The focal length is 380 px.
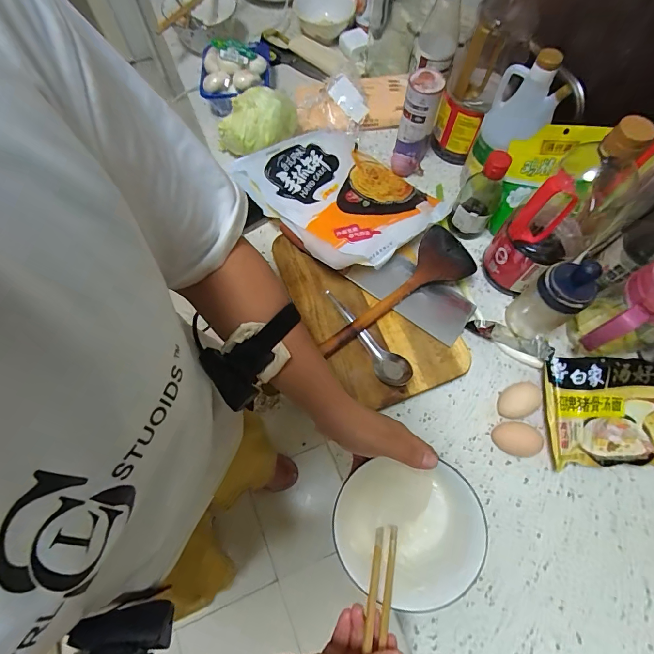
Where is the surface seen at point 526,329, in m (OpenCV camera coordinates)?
(0.281, 0.003, 0.533)

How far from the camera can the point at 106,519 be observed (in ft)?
0.689

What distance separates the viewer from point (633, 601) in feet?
1.413

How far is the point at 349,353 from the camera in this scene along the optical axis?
522 mm

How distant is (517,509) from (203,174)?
0.512 meters

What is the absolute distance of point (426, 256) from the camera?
548 millimetres

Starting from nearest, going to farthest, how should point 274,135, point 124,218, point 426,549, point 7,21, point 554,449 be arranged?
point 7,21, point 124,218, point 426,549, point 554,449, point 274,135

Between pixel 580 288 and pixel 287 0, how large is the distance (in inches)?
32.54

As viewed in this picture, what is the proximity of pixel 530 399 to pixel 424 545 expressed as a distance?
23.1cm

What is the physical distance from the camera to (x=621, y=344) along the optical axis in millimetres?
499

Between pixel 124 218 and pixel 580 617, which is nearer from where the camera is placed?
pixel 124 218

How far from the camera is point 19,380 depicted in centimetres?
16.6

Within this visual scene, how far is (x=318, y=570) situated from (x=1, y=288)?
122.4 cm

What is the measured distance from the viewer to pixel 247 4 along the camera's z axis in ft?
2.643

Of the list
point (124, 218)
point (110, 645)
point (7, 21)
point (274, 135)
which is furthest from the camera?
point (274, 135)

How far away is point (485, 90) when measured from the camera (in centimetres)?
64.2

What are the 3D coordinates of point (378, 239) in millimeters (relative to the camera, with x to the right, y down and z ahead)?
(73, -124, 534)

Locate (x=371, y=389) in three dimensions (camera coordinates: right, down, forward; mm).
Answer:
(59, 84, 504)

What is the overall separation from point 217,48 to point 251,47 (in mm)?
69

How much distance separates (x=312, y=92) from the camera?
714mm

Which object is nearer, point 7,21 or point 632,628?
point 7,21

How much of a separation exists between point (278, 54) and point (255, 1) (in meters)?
0.158
